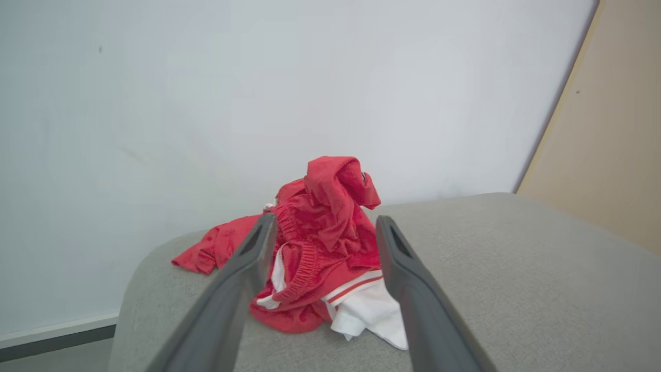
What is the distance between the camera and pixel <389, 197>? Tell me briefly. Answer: 0.750 meters or so.
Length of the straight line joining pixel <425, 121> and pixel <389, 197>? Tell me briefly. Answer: Best guess: 0.231 meters.
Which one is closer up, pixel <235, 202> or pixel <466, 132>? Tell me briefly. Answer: Looks like pixel <235, 202>.
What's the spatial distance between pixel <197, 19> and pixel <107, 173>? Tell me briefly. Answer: Approximately 0.302 meters.
